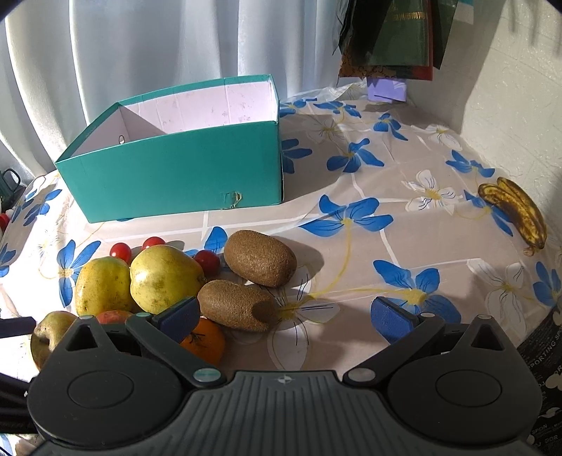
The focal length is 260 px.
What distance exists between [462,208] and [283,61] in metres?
0.47

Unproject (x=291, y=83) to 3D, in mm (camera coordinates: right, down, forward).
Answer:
(26, -366, 542)

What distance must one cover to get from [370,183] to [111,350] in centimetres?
34.7

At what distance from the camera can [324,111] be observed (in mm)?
508

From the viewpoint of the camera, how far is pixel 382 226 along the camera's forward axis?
287mm

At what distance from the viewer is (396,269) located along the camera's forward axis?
249mm

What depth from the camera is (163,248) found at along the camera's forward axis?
207 mm

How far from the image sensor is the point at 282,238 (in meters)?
0.28

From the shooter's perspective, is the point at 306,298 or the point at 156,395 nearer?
the point at 156,395

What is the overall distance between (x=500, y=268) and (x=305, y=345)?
26.2 cm

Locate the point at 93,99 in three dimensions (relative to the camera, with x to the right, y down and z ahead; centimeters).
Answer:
(-38.2, -28.2, 37.4)

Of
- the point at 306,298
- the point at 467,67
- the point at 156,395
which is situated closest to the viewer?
the point at 156,395

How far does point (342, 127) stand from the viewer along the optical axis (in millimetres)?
453

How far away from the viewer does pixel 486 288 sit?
0.730ft

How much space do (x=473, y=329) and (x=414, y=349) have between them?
0.086 ft

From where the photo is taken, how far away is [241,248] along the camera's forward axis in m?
0.23

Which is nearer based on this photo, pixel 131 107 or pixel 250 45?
pixel 131 107

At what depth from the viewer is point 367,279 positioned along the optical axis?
0.796 feet

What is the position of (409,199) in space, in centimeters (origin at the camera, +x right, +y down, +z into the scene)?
(17.4, -5.1, 31.7)

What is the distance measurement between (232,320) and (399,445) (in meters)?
0.17

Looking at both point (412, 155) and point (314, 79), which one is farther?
point (314, 79)

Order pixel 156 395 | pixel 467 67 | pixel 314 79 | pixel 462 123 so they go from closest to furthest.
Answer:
pixel 156 395, pixel 467 67, pixel 462 123, pixel 314 79

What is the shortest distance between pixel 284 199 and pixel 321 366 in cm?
20.2
